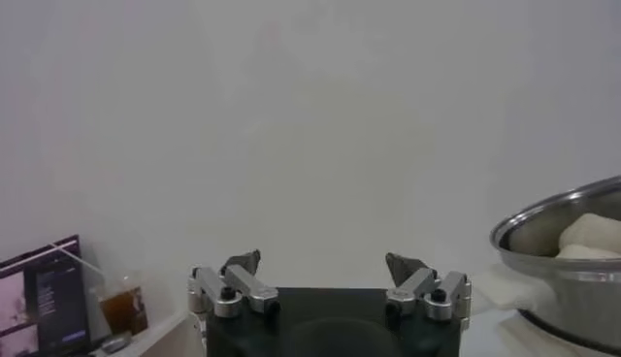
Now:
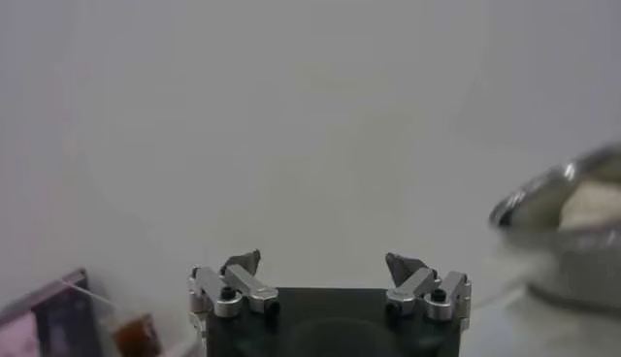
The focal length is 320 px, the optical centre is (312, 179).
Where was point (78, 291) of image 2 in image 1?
[69, 256]
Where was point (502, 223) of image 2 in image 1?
[501, 244]
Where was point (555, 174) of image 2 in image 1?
[558, 201]
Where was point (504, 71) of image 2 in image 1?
[520, 89]
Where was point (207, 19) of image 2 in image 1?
out of view
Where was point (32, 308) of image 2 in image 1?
[22, 268]
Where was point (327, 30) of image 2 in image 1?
[349, 25]
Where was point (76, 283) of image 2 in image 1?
[68, 248]
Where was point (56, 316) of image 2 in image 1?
[45, 278]
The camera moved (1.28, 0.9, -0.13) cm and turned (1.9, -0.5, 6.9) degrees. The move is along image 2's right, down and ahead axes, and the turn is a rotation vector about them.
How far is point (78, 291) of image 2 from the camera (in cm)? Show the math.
In image 1: (69, 256)
Lens distortion: small
Without the rotation = (69, 256) rotated by (-1.9, 0.5, -6.9) degrees = (83, 295)
Parallax in x = 83 - 78 = 5 px, too small to triangulate
Estimated depth ≈ 73.6 cm
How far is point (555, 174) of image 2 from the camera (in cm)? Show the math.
In image 1: (558, 201)
Lens distortion: small
Without the rotation = (558, 201) rotated by (-1.9, 0.5, -6.9) degrees = (564, 182)
Parallax in x = 564 - 555 = 9 px, too small to triangulate
Estimated depth ≈ 43.6 cm
